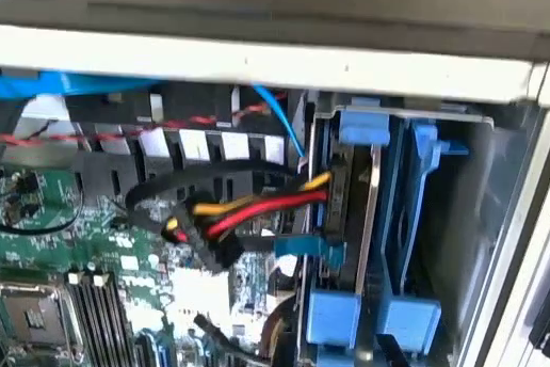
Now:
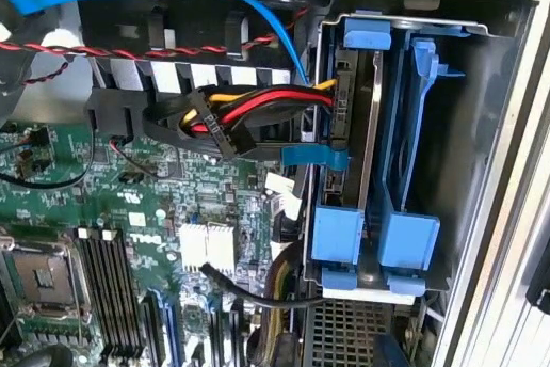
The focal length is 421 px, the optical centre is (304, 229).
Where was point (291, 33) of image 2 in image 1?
[285, 103]
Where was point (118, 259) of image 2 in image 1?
[111, 303]
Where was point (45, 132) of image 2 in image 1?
[33, 178]
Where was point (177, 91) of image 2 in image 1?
[166, 155]
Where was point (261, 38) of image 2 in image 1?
[253, 107]
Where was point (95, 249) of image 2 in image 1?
[87, 293]
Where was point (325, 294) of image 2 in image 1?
out of view
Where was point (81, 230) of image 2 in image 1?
[72, 276]
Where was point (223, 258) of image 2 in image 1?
[218, 303]
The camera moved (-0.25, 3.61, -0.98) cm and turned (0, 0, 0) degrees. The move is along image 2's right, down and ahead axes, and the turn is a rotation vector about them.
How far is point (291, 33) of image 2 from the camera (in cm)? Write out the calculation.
Match in image 1: (285, 103)
Lens distortion: small
Corrected for the turn = (285, 103) rotated by (0, 0, 0) degrees = (285, 103)
Shift in y = 103 − 33 = 70 px
Pixels from centre = 103 − 229 = -126 px
Depth = (focal length × move down − pixels from centre × move ahead) / shift = (421 × 3.61 − (-126) × (-0.98)) / 70 = (1519.81 − 123.48) / 70 = 1396.33 / 70 = 19.9 cm
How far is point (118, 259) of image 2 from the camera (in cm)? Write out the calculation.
Match in image 1: (111, 303)
Lens distortion: small
Corrected for the turn = (111, 303) rotated by (0, 0, 0) degrees = (111, 303)
Shift in y = 303 − 259 = 44 px
Pixels from centre = 303 − 229 = 74 px
Depth = (focal length × move down − pixels from centre × move ahead) / shift = (421 × 3.61 − 74 × (-0.98)) / 44 = (1519.81 − (-72.52)) / 44 = 1592.33 / 44 = 36.2 cm
